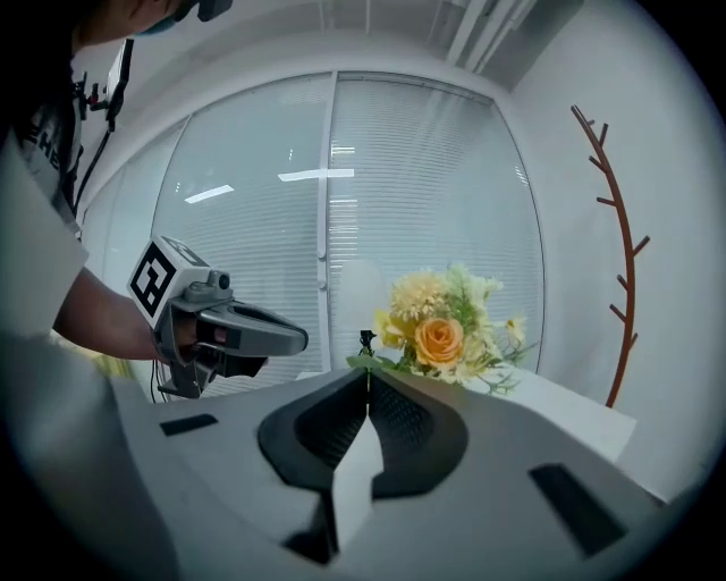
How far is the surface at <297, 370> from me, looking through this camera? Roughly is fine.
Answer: 22 in.
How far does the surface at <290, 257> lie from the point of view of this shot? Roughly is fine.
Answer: 22 in or so.
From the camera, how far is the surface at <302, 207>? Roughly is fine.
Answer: Estimated at 22 in.
